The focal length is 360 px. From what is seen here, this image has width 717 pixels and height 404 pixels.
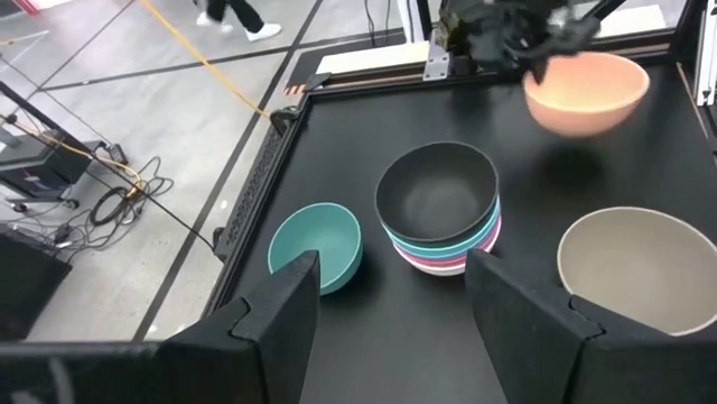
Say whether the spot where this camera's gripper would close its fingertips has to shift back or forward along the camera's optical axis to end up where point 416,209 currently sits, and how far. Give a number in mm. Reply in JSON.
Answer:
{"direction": "forward", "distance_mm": 380}

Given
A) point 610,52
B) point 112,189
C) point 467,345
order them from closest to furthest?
point 467,345 → point 610,52 → point 112,189

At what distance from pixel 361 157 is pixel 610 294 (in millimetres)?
460

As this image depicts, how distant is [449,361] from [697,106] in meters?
0.548

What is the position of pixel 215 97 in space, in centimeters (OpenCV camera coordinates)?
(-112.5, -83.6, 278.3)

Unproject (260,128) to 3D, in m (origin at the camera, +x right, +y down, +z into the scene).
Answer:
(-0.658, -0.502, 2.359)

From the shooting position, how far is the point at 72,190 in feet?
8.536

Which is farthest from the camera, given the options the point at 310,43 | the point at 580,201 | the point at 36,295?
the point at 310,43

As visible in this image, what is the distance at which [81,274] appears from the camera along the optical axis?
2.068 metres

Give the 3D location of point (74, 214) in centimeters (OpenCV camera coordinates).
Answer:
(-194.0, 6.3, 242.4)

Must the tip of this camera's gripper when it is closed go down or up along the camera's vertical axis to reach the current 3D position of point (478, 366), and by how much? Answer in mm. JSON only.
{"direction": "down", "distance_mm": 179}

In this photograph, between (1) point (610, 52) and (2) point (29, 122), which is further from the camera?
(2) point (29, 122)

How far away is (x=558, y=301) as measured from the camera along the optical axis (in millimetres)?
72

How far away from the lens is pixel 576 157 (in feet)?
1.864

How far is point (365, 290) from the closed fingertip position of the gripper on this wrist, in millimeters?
454

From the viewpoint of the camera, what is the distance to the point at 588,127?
479 millimetres

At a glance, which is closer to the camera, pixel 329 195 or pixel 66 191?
pixel 329 195

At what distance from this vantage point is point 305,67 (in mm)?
2622

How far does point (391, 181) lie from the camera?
0.485m

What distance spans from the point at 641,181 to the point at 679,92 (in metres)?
0.196

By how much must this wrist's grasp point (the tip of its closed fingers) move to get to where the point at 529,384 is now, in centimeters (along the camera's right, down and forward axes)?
(2.5, 1.8, -3.5)

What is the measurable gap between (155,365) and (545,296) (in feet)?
0.228

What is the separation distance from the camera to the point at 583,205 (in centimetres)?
51.9

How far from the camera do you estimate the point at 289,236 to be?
589 mm

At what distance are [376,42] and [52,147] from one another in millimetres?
2205

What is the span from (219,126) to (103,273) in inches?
45.60

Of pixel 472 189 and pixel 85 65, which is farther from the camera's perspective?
pixel 85 65
